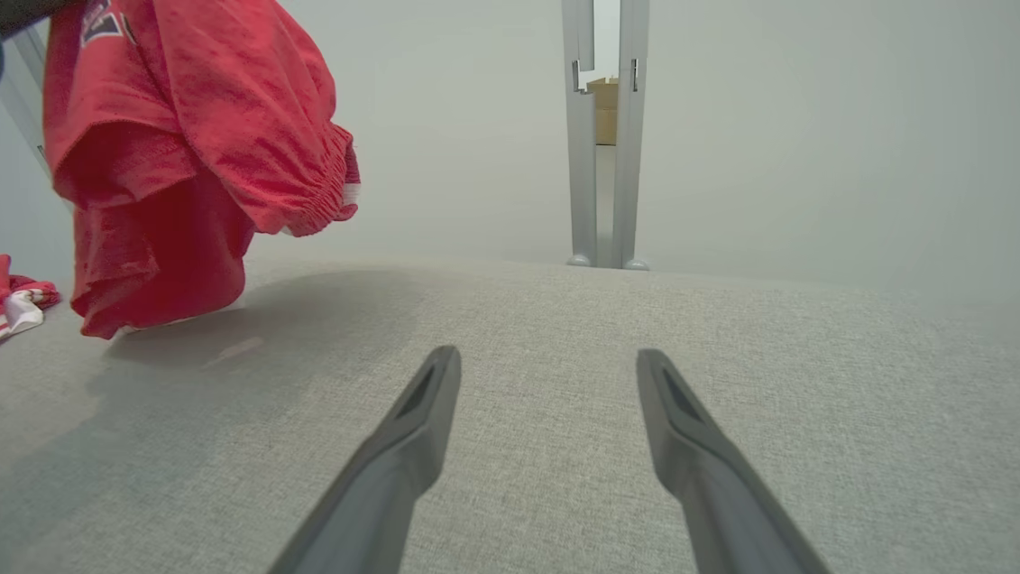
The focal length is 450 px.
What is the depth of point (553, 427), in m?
0.216
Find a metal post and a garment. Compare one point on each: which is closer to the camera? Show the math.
Metal post: at (582, 157), depth ≈ 60.6 cm
Garment: at (189, 135), depth ≈ 18.7 cm
Comparison: 18.7 < 60.6
Answer: garment
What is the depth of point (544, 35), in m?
0.538
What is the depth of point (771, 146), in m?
0.530
